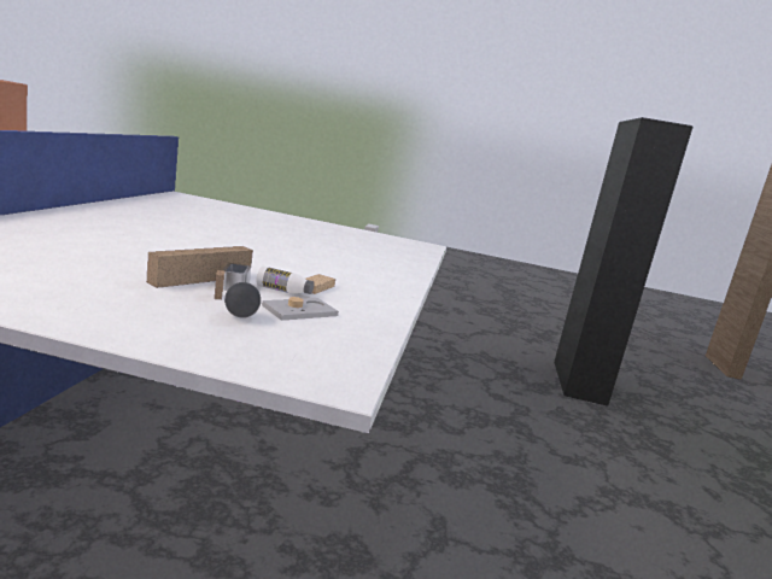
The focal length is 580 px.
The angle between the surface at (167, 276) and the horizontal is 90 deg.
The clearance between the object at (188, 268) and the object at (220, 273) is 7.4 cm.
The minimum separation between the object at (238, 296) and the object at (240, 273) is 11.5 cm.
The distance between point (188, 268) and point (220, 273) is 9.6 cm.
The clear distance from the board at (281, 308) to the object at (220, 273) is 8.0 cm.
